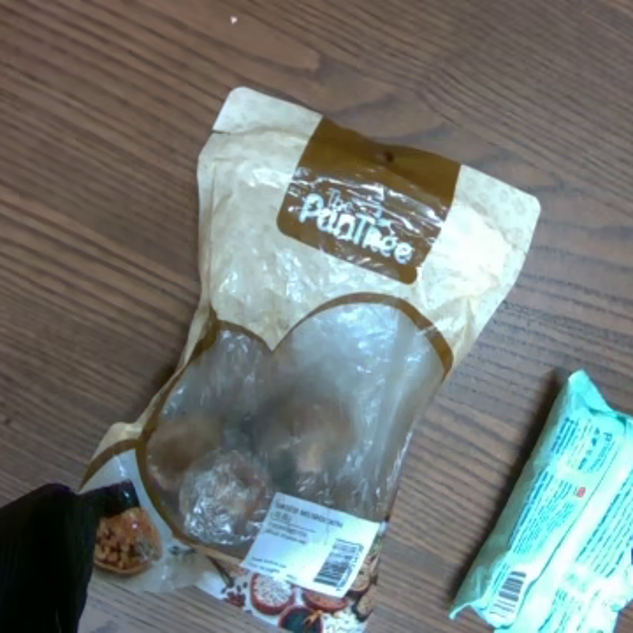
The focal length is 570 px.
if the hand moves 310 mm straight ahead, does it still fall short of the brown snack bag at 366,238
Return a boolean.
False
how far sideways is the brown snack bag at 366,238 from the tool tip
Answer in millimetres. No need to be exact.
Right 4 mm.
